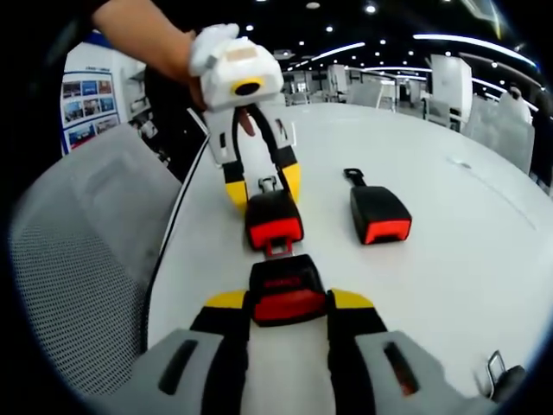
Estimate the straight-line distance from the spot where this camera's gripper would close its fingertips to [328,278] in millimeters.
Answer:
34

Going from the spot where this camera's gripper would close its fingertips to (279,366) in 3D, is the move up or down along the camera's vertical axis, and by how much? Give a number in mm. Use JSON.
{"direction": "down", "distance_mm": 36}

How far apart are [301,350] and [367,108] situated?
4.498 ft

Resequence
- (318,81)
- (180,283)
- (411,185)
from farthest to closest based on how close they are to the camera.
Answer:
(318,81)
(411,185)
(180,283)

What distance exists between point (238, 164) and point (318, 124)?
528 millimetres

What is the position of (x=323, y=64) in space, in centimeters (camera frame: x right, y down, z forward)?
(137.0, -492.6, 452.4)

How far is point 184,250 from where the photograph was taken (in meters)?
0.180

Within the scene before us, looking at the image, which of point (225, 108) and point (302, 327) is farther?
point (225, 108)

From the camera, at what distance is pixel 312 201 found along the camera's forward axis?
0.220 metres

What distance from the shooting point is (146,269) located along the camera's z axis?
0.557 ft

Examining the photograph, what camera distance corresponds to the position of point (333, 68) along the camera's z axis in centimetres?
427.2

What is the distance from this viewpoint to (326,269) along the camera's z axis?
142 millimetres

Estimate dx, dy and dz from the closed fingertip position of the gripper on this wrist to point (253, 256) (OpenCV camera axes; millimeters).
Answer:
(-31, -20, 38)

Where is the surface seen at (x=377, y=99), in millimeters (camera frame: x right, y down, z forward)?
(729, -861, 1075)

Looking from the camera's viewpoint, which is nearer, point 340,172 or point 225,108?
point 225,108

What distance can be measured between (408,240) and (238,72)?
0.209 metres

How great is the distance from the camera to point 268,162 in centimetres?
34.8

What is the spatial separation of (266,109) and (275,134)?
0.029 meters

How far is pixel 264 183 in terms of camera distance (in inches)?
10.24

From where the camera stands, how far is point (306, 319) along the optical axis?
0.104 metres

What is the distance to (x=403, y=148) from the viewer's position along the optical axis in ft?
1.151

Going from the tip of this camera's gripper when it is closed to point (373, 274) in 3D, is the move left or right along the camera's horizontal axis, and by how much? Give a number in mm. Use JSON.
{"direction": "right", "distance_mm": 70}

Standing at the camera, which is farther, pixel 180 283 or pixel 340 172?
pixel 340 172

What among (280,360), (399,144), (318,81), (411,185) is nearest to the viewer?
(280,360)

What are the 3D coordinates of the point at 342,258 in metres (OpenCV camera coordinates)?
(0.052, 0.040, 0.148)

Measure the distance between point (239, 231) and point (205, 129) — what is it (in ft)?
3.250

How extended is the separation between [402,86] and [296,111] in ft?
18.535
